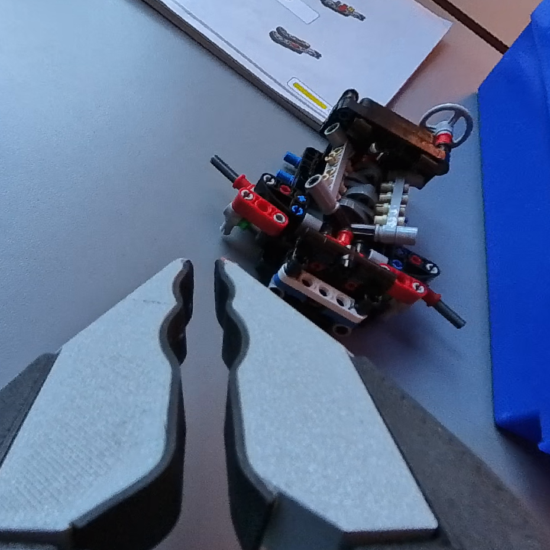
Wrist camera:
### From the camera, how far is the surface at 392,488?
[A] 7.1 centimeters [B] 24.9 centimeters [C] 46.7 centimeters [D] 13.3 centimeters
[A] 7.1 centimeters

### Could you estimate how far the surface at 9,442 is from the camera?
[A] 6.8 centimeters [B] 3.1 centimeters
[A] 6.8 centimeters

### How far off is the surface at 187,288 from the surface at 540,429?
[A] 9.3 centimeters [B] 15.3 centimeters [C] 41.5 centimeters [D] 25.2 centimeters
[B] 15.3 centimeters

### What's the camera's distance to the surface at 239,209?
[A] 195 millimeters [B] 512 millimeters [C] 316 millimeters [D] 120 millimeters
[A] 195 millimeters

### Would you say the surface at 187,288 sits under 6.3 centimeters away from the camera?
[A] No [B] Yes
[A] No

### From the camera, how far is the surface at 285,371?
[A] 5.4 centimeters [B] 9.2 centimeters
[B] 9.2 centimeters

